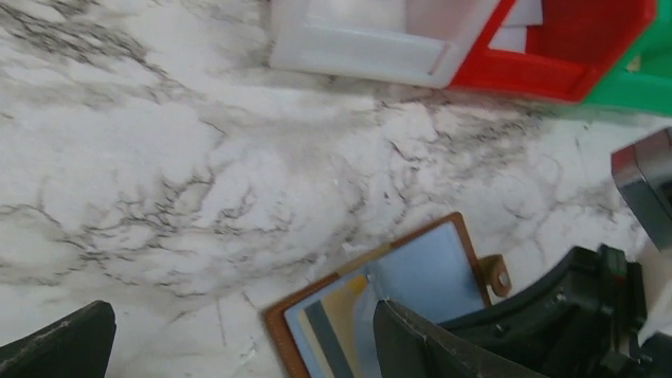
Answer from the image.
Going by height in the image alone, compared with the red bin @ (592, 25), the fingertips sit lower.
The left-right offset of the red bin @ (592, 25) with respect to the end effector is 23.4 cm to the right.
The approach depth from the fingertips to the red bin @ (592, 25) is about 24.0 cm.
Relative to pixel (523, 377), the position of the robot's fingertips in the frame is higher.
